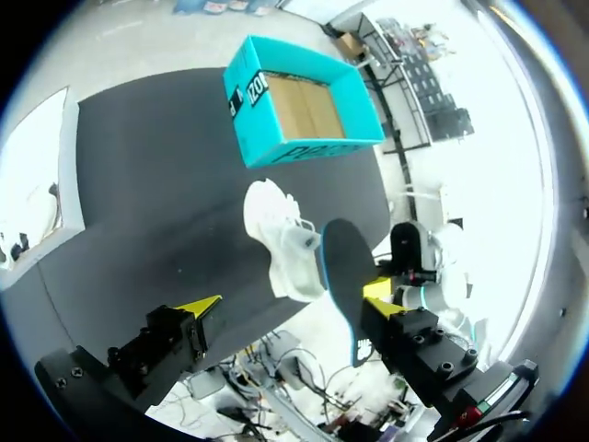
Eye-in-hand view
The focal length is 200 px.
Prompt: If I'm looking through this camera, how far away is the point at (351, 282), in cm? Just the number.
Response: 23.1

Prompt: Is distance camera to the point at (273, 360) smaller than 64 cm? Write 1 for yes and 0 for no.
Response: 0

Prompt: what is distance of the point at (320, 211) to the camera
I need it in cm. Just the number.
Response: 55.9

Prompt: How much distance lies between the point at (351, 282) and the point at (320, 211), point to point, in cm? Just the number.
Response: 34.7

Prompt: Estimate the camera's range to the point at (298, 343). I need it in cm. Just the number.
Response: 104.2

